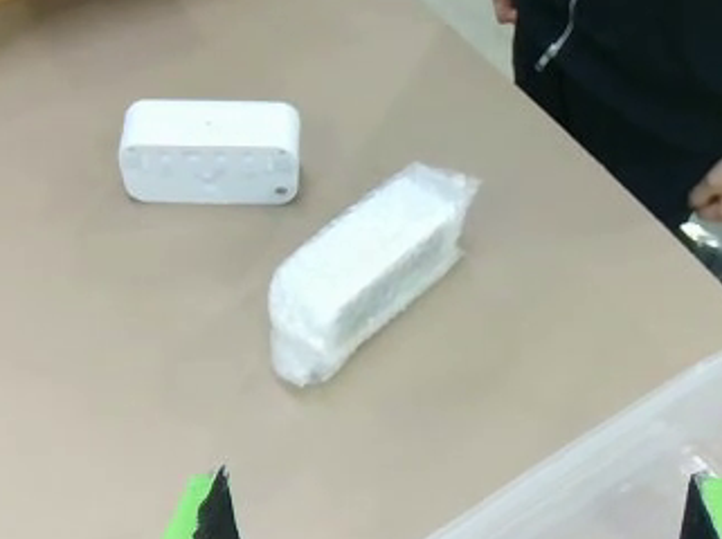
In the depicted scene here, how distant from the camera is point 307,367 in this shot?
0.526m

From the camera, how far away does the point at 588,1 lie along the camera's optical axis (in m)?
0.763

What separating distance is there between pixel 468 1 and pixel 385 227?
196.1 centimetres

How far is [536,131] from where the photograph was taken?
28.18 inches

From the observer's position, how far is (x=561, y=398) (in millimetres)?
557

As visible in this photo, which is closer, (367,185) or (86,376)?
(86,376)

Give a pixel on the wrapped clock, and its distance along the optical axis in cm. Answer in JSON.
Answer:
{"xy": [363, 268], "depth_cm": 51.5}

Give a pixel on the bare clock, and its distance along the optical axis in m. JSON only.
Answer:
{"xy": [210, 149], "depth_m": 0.586}

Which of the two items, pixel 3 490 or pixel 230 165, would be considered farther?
pixel 230 165

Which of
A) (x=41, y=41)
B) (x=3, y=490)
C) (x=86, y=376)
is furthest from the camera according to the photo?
(x=41, y=41)

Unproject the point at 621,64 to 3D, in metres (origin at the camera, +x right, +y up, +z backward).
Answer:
(0.258, 0.205, -0.765)

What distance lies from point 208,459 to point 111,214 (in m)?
0.223

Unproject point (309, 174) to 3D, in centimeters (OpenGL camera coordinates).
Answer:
(-4.3, 7.8, -66.6)

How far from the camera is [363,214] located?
54.3 cm

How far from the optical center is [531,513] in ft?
1.384

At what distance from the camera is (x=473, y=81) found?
29.54 inches

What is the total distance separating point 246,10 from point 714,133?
492 mm

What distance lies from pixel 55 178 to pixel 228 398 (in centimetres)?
25.4

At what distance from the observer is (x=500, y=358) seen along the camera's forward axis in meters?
0.573
